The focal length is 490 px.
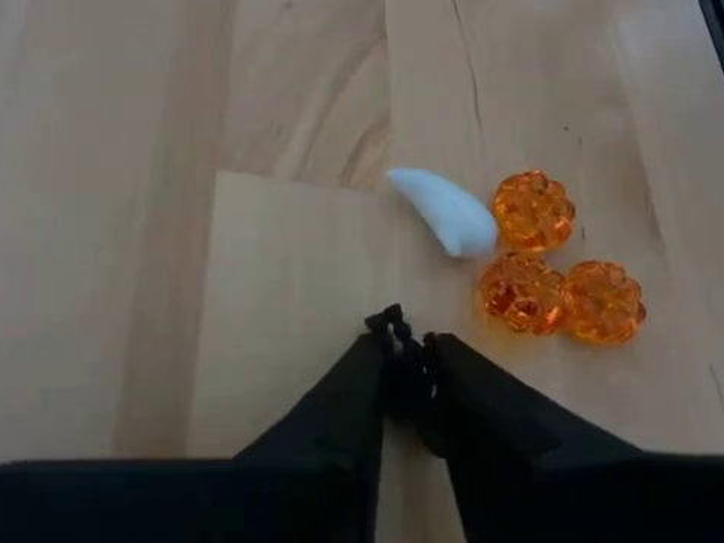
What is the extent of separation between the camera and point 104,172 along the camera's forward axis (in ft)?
0.30

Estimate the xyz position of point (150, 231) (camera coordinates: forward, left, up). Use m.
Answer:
(0.091, 0.039, 0.007)

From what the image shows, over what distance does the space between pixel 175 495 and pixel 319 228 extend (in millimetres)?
71

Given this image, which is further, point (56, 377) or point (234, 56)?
point (234, 56)

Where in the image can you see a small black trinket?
(388,323)

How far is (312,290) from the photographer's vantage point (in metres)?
0.10

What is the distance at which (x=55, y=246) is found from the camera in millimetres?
87

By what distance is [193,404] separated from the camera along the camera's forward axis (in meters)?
0.09

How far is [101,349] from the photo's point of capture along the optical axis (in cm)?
8.5

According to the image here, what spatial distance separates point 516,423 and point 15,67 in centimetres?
10.7

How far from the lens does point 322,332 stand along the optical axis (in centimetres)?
9.6

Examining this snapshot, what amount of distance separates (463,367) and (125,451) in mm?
59

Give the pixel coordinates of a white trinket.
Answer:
[442,211]

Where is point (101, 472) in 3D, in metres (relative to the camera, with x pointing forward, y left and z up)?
(0.034, 0.018, -0.014)

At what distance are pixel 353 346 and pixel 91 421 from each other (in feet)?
0.15

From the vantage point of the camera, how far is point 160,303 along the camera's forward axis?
0.290 feet

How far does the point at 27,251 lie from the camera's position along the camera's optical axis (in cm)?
8.6
